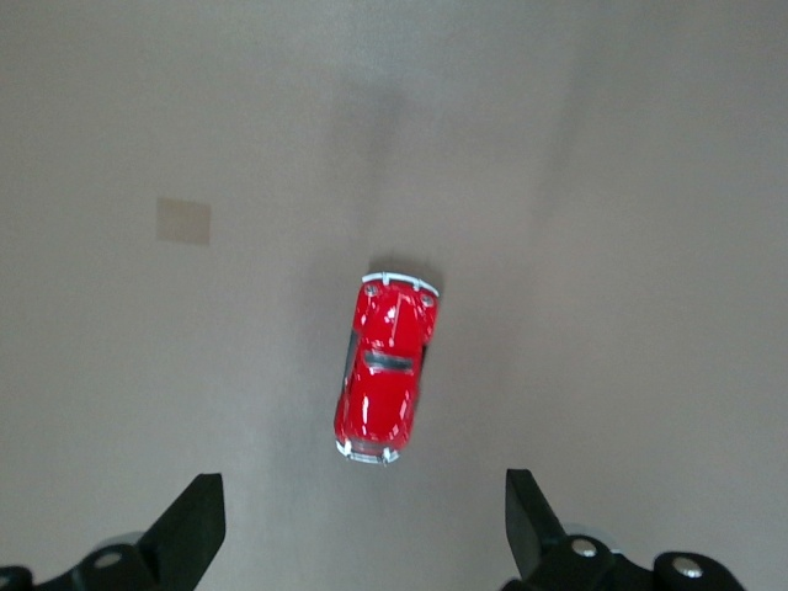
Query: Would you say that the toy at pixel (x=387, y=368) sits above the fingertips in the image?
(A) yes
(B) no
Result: A
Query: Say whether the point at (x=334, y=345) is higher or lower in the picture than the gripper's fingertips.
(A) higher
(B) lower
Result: A
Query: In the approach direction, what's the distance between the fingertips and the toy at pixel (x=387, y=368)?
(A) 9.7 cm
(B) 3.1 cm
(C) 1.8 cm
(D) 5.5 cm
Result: A
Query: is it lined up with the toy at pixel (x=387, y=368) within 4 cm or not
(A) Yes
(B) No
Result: A
